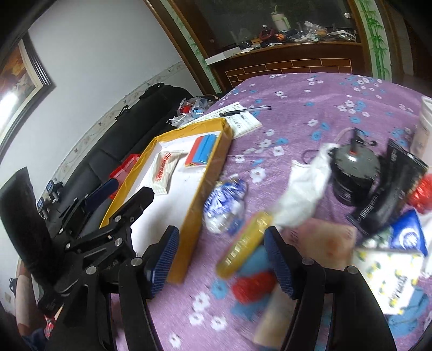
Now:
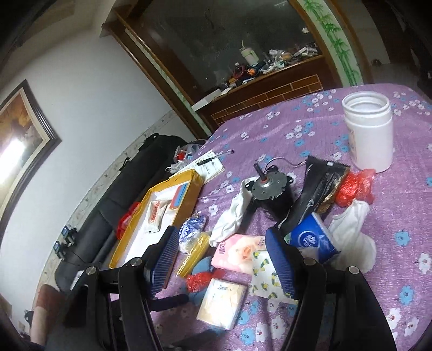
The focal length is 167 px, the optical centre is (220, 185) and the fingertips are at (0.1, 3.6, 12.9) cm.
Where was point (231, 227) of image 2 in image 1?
[309, 207]
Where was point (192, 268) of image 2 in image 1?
[244, 263]
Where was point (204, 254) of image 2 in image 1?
[259, 244]
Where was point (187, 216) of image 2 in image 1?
[215, 178]
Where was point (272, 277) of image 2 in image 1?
[380, 286]
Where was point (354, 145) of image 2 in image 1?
[424, 144]
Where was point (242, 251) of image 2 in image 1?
[325, 245]
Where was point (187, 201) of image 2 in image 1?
[216, 157]
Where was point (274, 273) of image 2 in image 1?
[383, 281]
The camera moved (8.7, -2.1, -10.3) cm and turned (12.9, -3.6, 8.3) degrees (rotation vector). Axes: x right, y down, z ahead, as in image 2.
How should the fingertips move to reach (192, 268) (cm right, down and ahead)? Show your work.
Same point in image 1: (244, 263)
Lens distortion: significant, but it mostly cancels in the depth
With the camera's turn undone = (244, 263) rotated by (-12.9, 3.6, -8.3) degrees = (275, 311)
Shift in x = 275 - 192 = 83 px
Pixels from centre = 275 - 220 = 55 px
Depth = (focal length × move right - pixels from centre × move ahead) / shift = (167 × 8.7 - 55 × (-10.3)) / 83 = (1452.9 - (-566.5)) / 83 = 2019.4 / 83 = 24.3 cm
Right of the camera ≈ -4.4 cm
Down from the camera ≈ 13.3 cm
Offset = (right, down, depth) - fingertips = (-4.4, 13.3, 24.3) - (0.1, 3.6, 12.9) = (-4.5, 9.7, 11.4) cm
Between the fingers? no
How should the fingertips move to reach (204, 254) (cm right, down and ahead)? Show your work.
Same point in image 1: (259, 244)
Lens distortion: small
With the camera's turn undone = (259, 244) rotated by (-12.9, 3.6, -8.3) degrees = (288, 284)
Shift in x = 288 - 204 = 84 px
Pixels from centre = 288 - 220 = 68 px
Depth = (focal length × move right - pixels from centre × move ahead) / shift = (167 × 8.7 - 68 × (-10.3)) / 84 = (1452.9 - (-700.4)) / 84 = 2153.3 / 84 = 25.6 cm
Right of the camera ≈ -2.5 cm
Down from the camera ≈ 11.3 cm
Offset = (right, down, depth) - fingertips = (-2.5, 11.3, 25.6) - (0.1, 3.6, 12.9) = (-2.6, 7.7, 12.7) cm
Between the fingers? no
